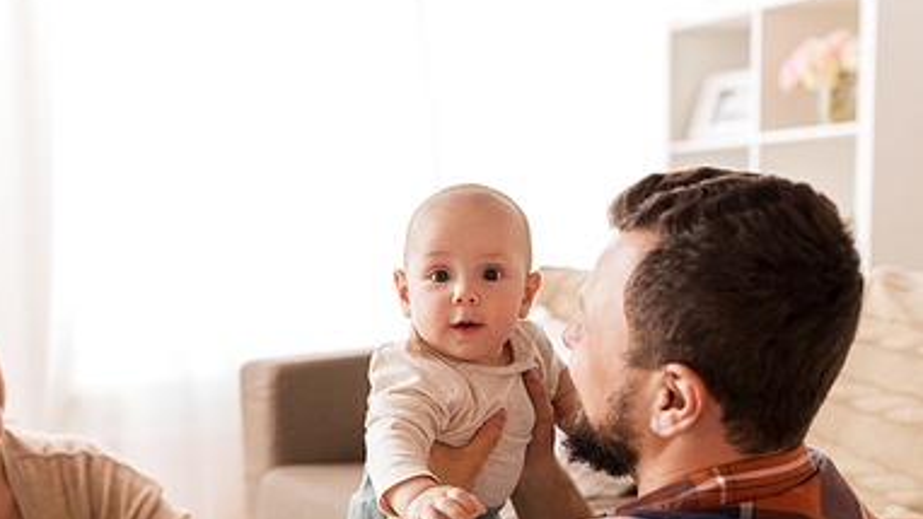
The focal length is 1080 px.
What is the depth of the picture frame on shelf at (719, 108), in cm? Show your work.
Opposite edges: (719, 72), (719, 136)
Physical size ≈ 21.9 cm
Size in the image = 136 - 72 = 64 px
Distance = focal length * physical size / size in the image = 1080 * 21.9 / 64 = 369.6 cm
